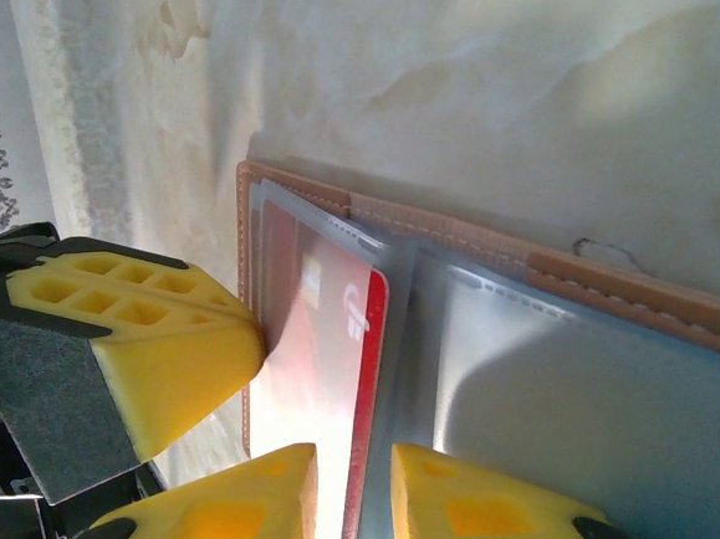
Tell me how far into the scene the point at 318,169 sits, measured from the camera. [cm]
Around 12 cm.
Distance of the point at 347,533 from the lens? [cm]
Around 12 cm.
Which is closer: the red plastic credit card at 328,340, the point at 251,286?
The red plastic credit card at 328,340.
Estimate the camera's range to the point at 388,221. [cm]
Around 10 cm.
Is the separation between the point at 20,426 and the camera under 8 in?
Yep.
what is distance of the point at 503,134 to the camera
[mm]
Around 75 mm.
